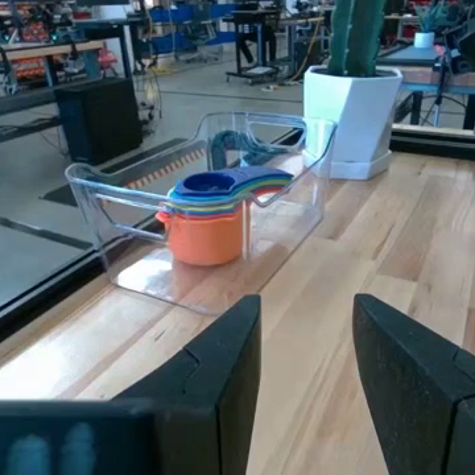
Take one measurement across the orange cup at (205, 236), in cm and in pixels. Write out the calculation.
Real span ≈ 6.8 cm
Endpoints: (168, 240), (242, 234)
Span in the image = √((242 − 168)² + (240 − 234)²) = 74 px
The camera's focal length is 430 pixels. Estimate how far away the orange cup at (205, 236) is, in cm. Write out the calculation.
Distance from the camera = focal length × real span ÷ span in the image = 430 × 6.8 ÷ 74 = 39.5 cm
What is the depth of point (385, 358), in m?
0.083
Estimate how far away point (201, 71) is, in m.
5.395
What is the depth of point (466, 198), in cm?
54.3
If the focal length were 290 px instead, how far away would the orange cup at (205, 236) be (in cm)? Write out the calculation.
Distance from the camera = focal length × real span ÷ span in the image = 290 × 6.8 ÷ 74 = 26.6 cm
